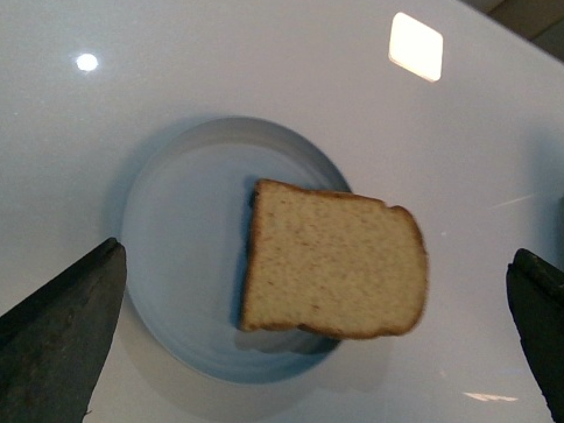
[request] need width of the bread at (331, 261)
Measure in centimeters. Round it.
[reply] 14
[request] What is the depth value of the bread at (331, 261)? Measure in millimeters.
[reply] 352
